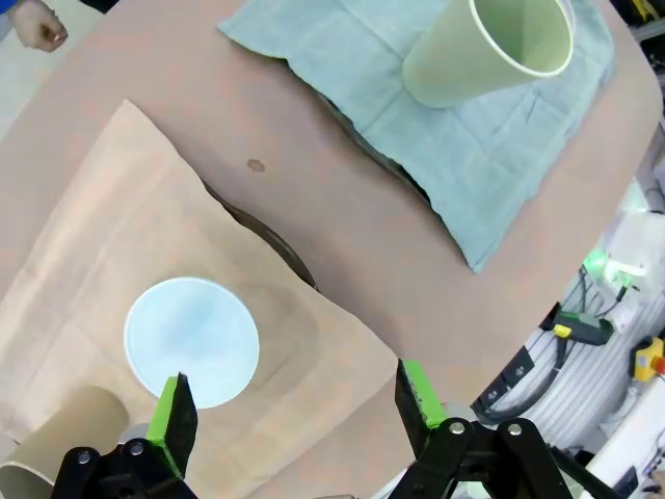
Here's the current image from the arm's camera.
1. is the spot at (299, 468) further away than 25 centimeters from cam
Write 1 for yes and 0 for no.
1
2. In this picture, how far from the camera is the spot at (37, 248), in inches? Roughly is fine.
Estimated at 12 inches.
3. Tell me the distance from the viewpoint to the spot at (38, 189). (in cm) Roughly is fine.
Close to 30 centimeters.
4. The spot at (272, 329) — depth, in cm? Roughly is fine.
35 centimeters, roughly.
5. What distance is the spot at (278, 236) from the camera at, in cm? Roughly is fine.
It's about 31 centimeters away.
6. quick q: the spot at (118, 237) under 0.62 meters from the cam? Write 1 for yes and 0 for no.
1
